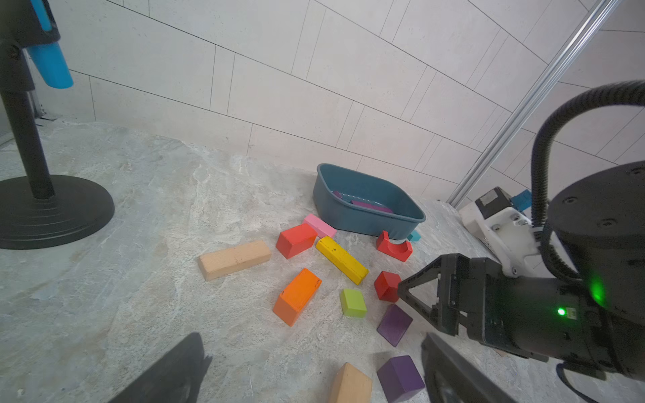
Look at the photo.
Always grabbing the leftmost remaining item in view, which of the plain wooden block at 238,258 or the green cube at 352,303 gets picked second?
the green cube
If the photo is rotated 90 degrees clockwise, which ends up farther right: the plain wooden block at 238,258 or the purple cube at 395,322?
the plain wooden block
